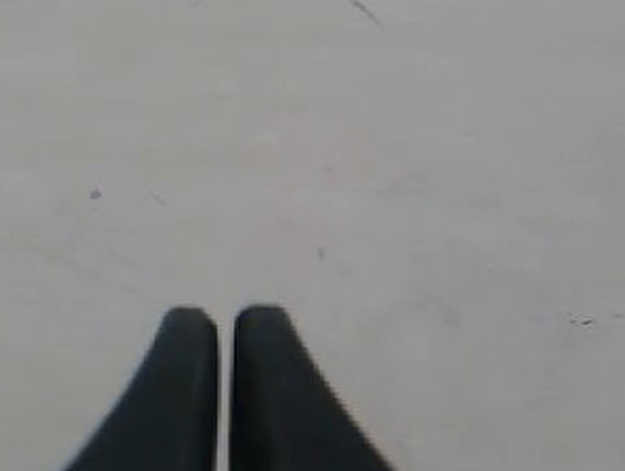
viewer distance to the spot at 74,421 (centimetres): 31
sensor-to-spot at 191,97 distance (centimetres): 42
the spot at 53,174 depth estimate (centimetres): 38
